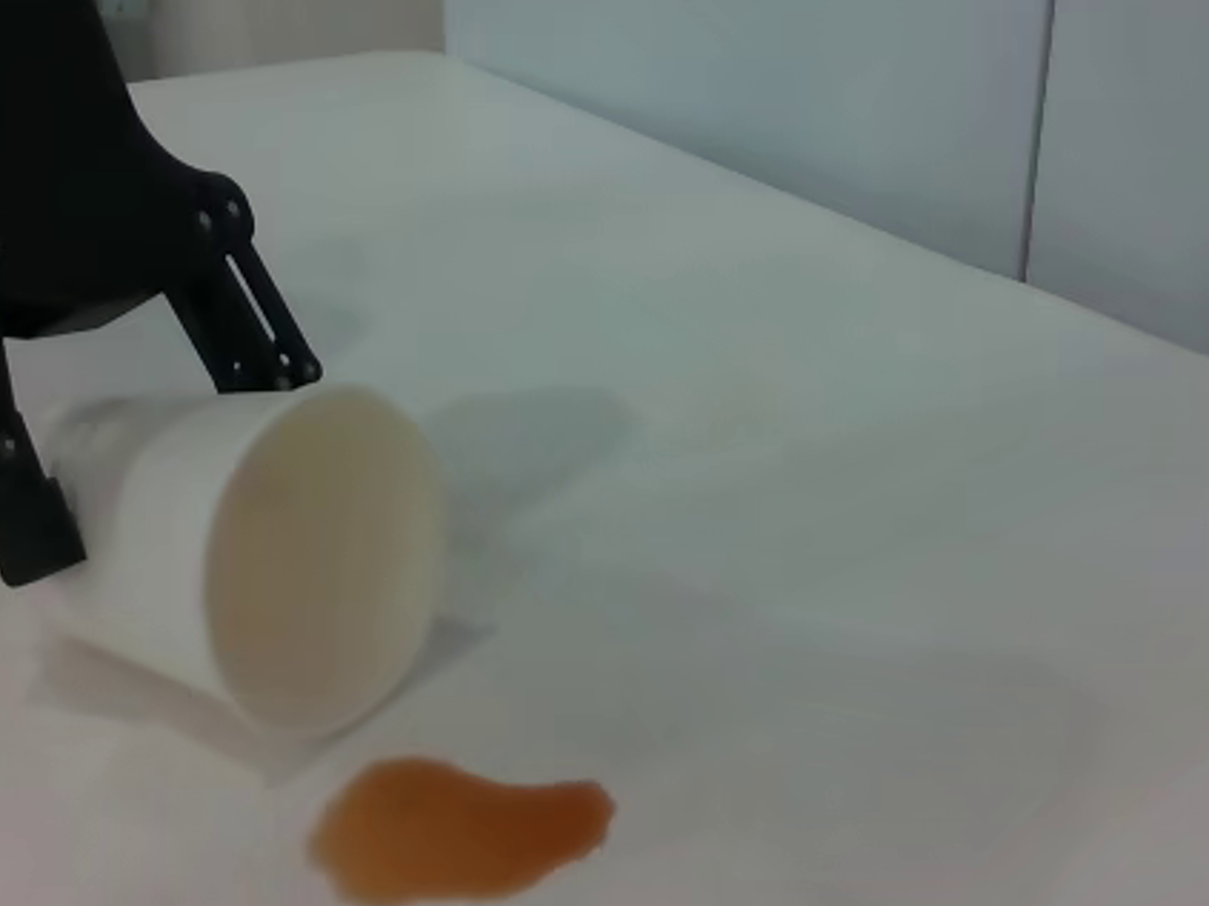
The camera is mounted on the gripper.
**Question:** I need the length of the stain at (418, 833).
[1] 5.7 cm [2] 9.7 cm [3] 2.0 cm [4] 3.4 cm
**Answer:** [1]

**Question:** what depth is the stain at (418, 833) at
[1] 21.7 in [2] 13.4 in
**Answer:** [2]

